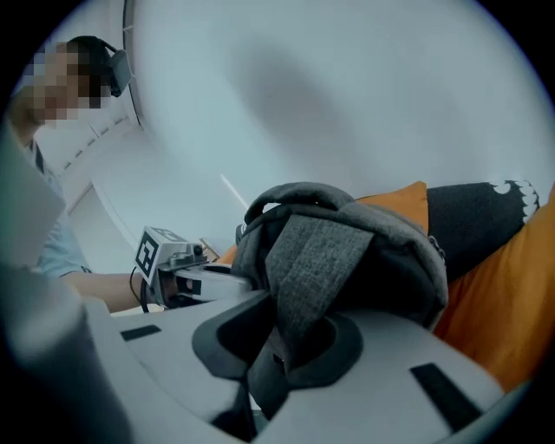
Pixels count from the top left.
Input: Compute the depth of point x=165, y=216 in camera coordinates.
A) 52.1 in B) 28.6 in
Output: A
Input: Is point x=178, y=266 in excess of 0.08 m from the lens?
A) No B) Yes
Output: B
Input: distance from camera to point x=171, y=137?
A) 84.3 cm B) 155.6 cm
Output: A
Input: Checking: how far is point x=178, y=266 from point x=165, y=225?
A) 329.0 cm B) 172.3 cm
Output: B
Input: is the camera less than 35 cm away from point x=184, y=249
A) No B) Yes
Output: B
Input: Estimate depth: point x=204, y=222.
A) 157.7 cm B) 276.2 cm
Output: A
